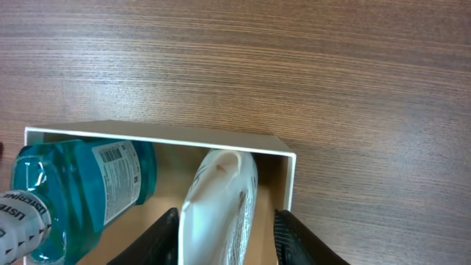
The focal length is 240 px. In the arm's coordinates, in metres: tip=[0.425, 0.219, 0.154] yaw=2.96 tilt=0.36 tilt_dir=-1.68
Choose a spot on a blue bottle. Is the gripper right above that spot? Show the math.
Blue bottle: pixel (81, 180)
Going straight down, the gripper lands at: (232, 219)
Offset right in the picture: about -0.095 m
Offset up in the picture: about 0.001 m
Picture right, in the arm's axes = (cos(yaw), sin(yaw)) = (cos(2.96), sin(2.96)) = (-0.984, 0.181)
Picture up, in the arm's axes = (-sin(yaw), cos(yaw)) = (-0.181, -0.984)
Move = offset right * picture right + offset up * picture up = -0.095 * (-0.984, 0.181) + 0.001 * (-0.181, -0.984) = (0.093, -0.018) m
New position = tip + move = (0.425, 0.219) + (0.093, -0.018) = (0.518, 0.201) m
Distance to move = sqrt(0.093^2 + (-0.018)^2) = 0.095 m
Lined up (within 0.02 m)? 0.095 >= 0.02, so no
